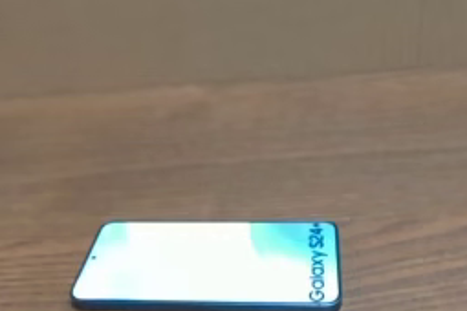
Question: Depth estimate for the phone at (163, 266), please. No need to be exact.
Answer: ~37 centimeters

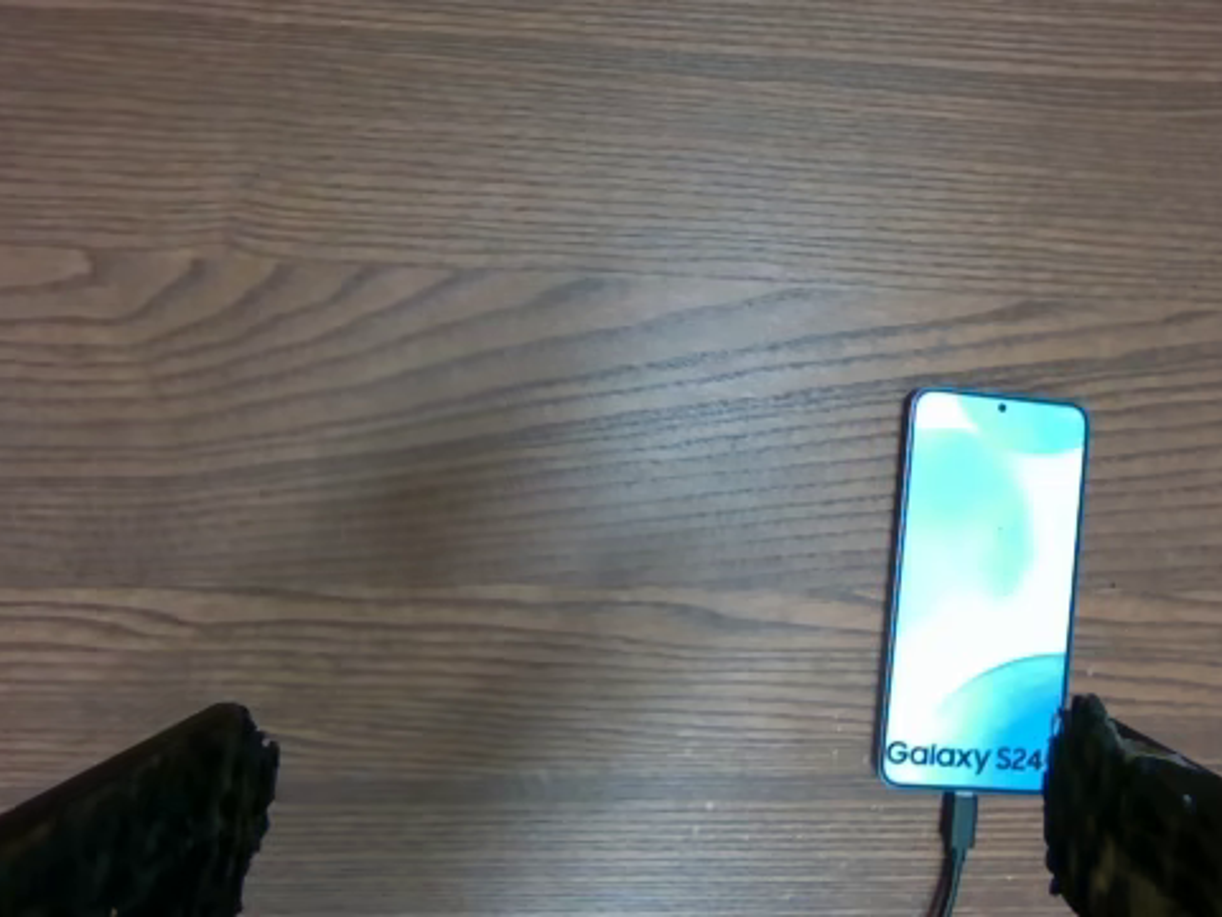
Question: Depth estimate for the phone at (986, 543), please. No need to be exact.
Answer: ~33 centimeters

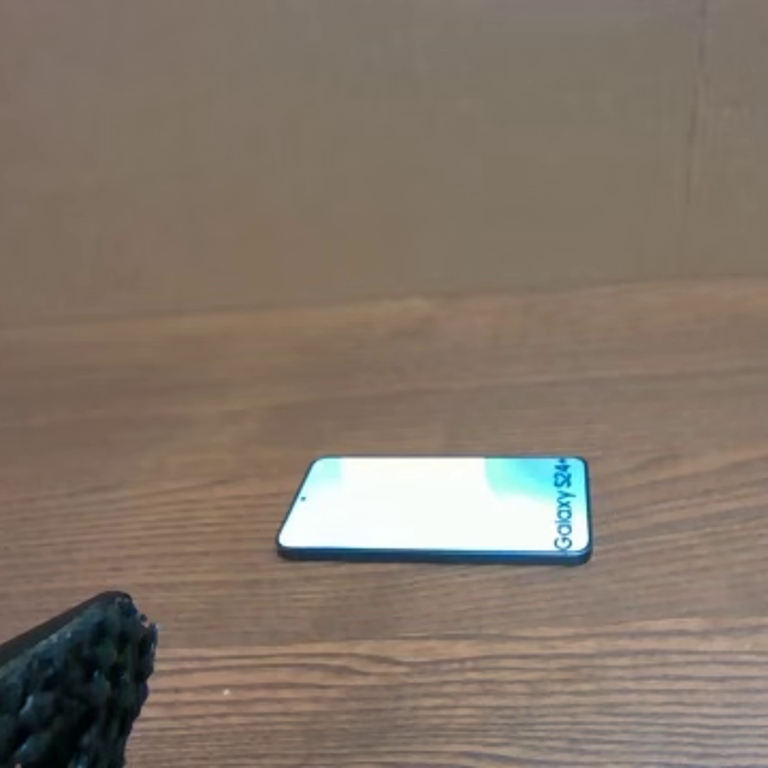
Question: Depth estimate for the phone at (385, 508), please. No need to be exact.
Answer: ~37 centimeters

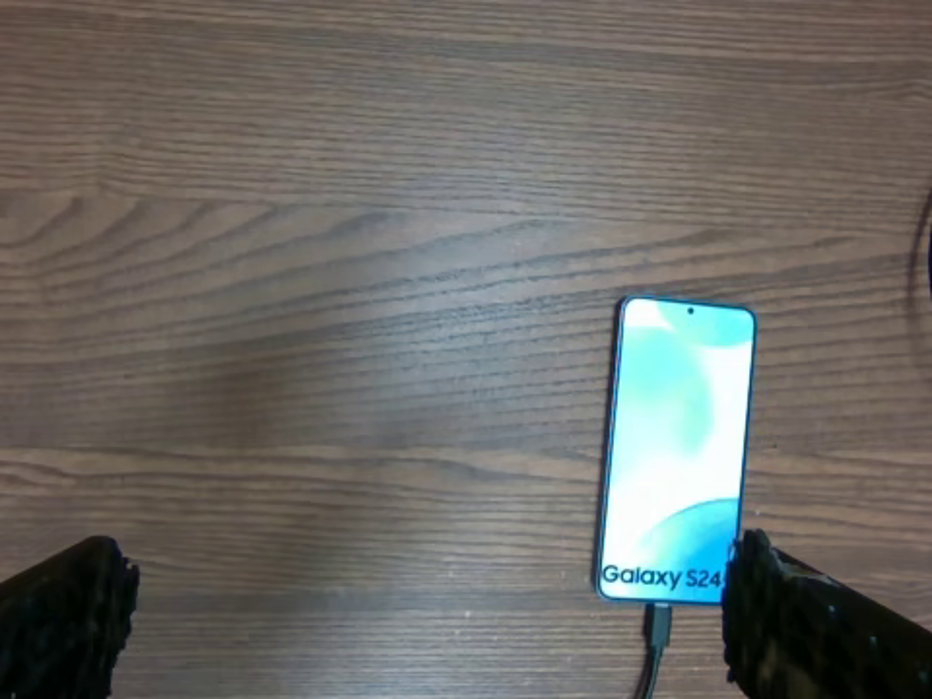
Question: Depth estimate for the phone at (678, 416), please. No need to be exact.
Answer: ~33 centimeters

